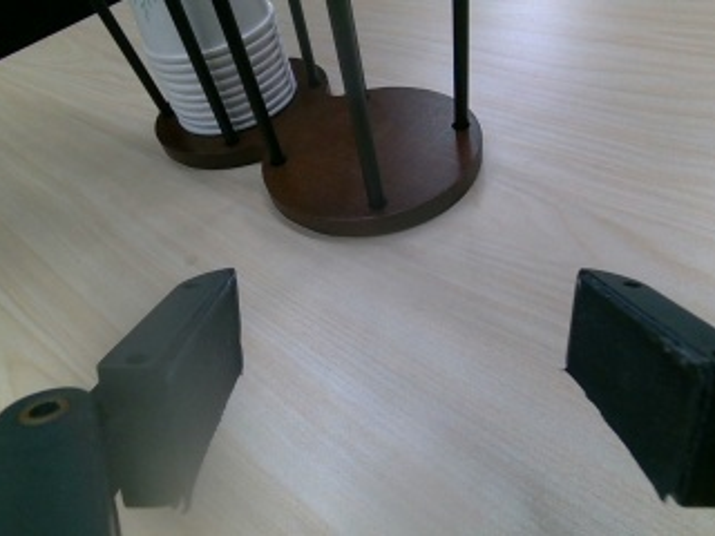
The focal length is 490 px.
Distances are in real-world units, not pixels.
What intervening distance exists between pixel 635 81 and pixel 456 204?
0.424 ft

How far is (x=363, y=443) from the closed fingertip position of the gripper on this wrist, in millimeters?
62

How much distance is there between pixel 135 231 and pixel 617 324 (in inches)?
8.90

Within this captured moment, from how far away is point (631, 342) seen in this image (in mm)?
79

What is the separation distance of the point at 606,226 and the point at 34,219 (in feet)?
0.942

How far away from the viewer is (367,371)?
0.166 meters

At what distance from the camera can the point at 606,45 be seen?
279 millimetres

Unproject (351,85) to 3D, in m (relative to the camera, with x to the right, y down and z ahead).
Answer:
(-0.002, -0.061, 0.161)

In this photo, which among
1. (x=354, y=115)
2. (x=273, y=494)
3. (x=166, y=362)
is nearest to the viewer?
(x=166, y=362)

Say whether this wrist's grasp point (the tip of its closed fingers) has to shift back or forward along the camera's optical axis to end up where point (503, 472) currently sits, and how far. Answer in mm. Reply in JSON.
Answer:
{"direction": "forward", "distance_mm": 24}

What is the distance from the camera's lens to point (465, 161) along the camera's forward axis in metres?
0.214

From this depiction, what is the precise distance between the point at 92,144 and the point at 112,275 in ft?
0.445

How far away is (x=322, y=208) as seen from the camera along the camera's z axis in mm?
212

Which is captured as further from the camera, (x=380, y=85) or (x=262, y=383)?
(x=380, y=85)

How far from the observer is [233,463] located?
15.3 cm

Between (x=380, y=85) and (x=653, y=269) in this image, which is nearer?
(x=653, y=269)

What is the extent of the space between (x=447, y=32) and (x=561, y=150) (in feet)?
0.494

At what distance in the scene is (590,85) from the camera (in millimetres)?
255

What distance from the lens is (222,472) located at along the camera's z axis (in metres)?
0.152

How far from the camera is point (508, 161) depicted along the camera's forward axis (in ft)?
0.744

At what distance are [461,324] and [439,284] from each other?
0.79 inches

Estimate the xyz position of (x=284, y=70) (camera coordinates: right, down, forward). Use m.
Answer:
(-0.040, -0.110, 0.269)

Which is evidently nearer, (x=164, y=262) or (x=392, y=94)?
(x=164, y=262)

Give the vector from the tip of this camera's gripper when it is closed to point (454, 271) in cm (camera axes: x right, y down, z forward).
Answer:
(2.8, -0.5, 7.6)

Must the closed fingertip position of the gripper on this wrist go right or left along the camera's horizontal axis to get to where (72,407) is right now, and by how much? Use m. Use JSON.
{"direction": "left", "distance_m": 0.046}

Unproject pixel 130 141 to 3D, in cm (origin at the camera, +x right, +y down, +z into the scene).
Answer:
(-14.3, -8.0, 30.7)

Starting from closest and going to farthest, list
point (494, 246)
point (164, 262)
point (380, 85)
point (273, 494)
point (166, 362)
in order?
point (166, 362) < point (273, 494) < point (494, 246) < point (164, 262) < point (380, 85)
